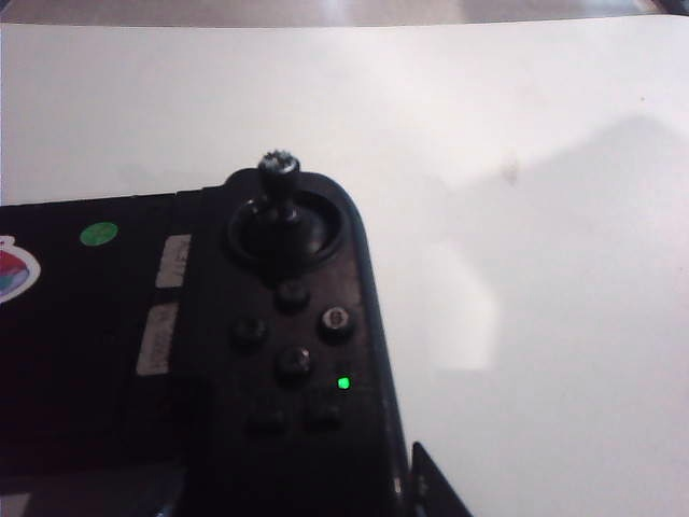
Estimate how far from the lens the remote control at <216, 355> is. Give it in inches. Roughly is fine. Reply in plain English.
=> Estimated at 4 inches.
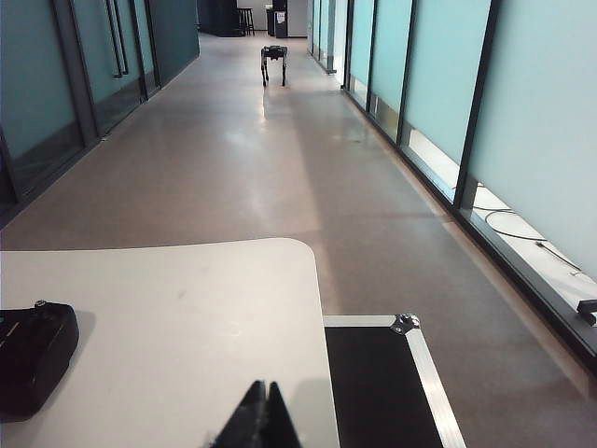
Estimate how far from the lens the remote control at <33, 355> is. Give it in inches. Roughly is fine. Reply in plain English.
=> Estimated at 14 inches.
